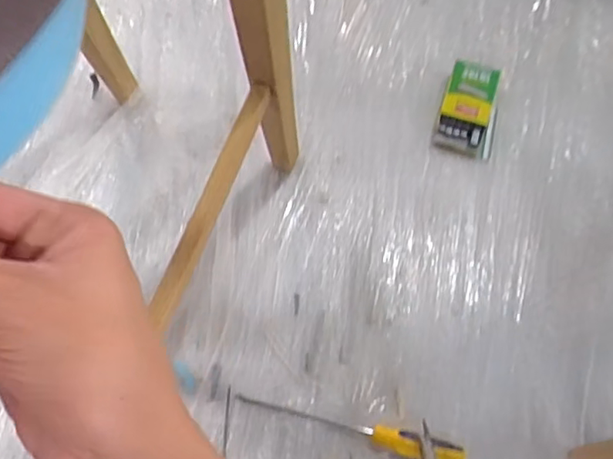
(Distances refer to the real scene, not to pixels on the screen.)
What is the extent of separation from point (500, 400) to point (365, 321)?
19.8 cm

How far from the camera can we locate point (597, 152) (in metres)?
0.917

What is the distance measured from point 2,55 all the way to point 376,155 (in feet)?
2.386

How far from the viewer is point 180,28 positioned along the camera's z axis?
1006 millimetres

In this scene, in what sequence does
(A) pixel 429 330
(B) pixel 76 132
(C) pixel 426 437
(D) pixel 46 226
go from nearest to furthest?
1. (D) pixel 46 226
2. (C) pixel 426 437
3. (A) pixel 429 330
4. (B) pixel 76 132

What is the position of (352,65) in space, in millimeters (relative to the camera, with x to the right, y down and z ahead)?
(77, -274, 974)

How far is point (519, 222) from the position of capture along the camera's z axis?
853mm

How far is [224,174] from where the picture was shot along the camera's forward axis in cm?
61.7

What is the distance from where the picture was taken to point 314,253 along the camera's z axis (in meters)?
0.833

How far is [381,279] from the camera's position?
0.817 metres

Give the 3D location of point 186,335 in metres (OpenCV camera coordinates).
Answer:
(-0.159, 0.141, 0.773)

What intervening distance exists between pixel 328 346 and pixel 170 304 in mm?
290

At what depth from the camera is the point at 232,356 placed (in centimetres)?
77.0

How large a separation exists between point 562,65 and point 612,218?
274 mm

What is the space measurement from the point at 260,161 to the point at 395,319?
1.033ft

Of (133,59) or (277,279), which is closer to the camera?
(277,279)

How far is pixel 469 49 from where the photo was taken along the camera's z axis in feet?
3.230

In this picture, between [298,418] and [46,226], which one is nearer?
[46,226]

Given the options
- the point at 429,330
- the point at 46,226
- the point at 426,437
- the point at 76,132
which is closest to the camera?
the point at 46,226

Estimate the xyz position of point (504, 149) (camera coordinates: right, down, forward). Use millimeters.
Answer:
(308, -124, 905)

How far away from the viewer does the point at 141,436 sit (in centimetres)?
19.9

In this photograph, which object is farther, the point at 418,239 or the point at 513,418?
the point at 418,239

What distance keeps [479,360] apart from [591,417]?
0.153 metres
